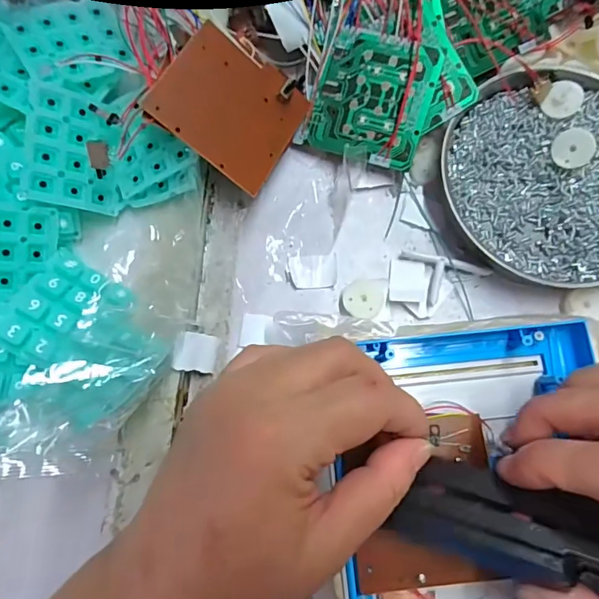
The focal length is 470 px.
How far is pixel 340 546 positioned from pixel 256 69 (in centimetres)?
24.4

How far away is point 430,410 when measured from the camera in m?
0.234

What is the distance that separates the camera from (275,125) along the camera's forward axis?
0.896 ft

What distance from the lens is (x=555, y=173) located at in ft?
0.958

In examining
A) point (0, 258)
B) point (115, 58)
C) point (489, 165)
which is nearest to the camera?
point (0, 258)

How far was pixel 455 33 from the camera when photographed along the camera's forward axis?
0.925 feet

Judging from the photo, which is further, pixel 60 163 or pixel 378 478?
pixel 60 163

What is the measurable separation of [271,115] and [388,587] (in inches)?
9.84

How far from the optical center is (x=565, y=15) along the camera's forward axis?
0.303m

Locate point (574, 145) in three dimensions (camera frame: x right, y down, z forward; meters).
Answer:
(0.167, -0.093, 0.285)

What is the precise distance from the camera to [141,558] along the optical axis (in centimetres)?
15.6

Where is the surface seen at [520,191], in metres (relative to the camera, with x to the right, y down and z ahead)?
(0.137, -0.067, 0.293)

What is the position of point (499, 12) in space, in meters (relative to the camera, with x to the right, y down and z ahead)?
(0.121, -0.173, 0.285)

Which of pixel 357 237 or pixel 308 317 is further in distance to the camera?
pixel 357 237

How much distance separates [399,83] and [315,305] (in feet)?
0.458

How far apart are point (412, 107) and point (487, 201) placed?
0.243ft

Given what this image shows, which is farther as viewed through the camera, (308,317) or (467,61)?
(467,61)

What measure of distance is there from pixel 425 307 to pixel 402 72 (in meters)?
0.138

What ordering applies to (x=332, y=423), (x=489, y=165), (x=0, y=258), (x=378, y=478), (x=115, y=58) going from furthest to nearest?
(x=489, y=165) > (x=115, y=58) > (x=0, y=258) > (x=378, y=478) > (x=332, y=423)

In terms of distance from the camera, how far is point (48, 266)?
25.0cm

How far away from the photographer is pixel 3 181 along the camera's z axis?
0.244 metres

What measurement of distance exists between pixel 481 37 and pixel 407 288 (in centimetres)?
15.8

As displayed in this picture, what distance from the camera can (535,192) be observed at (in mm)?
293
